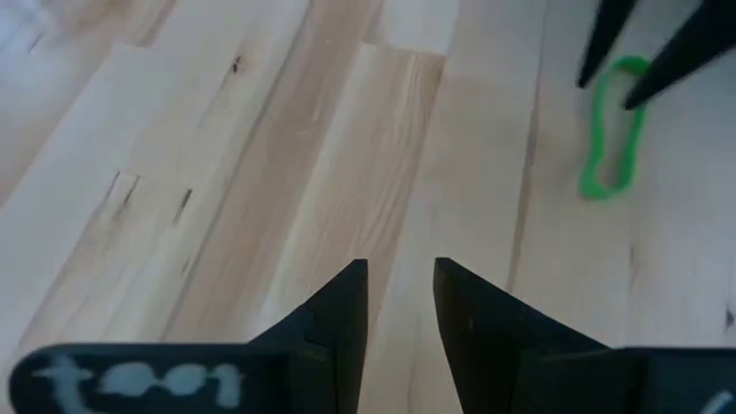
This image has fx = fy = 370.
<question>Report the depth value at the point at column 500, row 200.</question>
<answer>15.3cm</answer>
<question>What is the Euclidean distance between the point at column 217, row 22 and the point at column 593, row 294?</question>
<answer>22.3cm</answer>
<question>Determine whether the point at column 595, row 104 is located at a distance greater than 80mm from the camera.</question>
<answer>Yes</answer>
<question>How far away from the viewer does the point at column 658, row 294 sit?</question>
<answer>13.5cm</answer>
